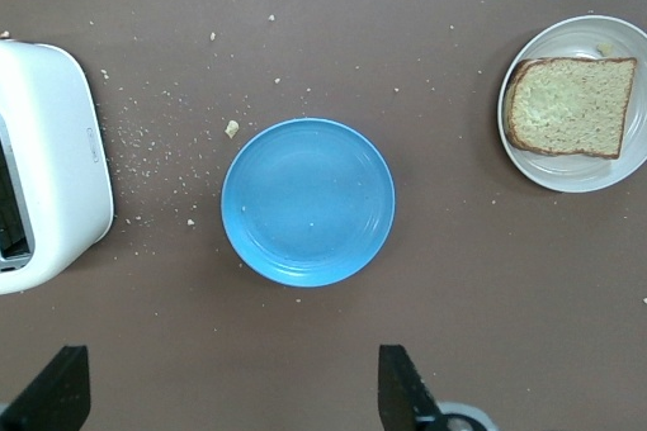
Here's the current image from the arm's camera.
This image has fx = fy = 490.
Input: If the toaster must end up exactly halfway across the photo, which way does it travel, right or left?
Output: right
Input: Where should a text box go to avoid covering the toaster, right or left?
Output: right
